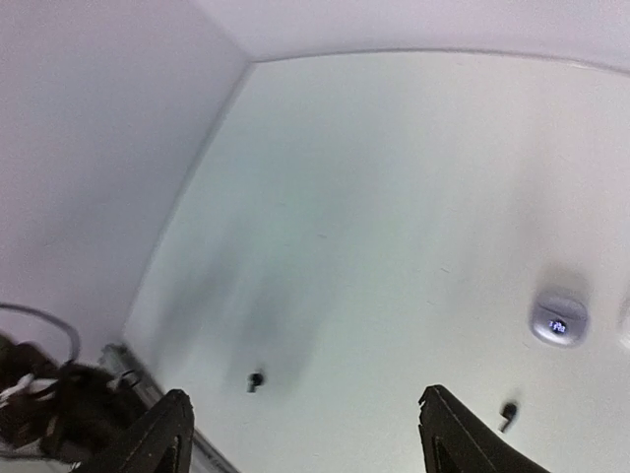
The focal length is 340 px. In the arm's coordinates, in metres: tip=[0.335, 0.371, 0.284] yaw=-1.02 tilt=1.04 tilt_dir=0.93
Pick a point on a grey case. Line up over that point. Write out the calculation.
Grey case: at (558, 321)
Spot straight below the gripper: (454, 388)
Offset right in the picture ≈ 0.117 m
Offset up in the picture ≈ 0.043 m
Picture right, in the arm's axes = (cos(yaw), sin(yaw)) = (cos(-1.02), sin(-1.02)) = (0.523, -0.852)
Picture up, in the arm's axes = (-sin(yaw), cos(yaw)) = (0.852, 0.523)
Move = offset right × picture right + offset up × picture up = 0.117 × (0.523, -0.852) + 0.043 × (0.852, 0.523) = (0.098, -0.077) m
Target = tip + move = (0.335, 0.371) + (0.098, -0.077) = (0.433, 0.294) m
Length of the move = √(0.098² + (-0.077)²) = 0.125 m
Lined up before the move (within 0.02 m)? 0.125 ≥ 0.02, so no
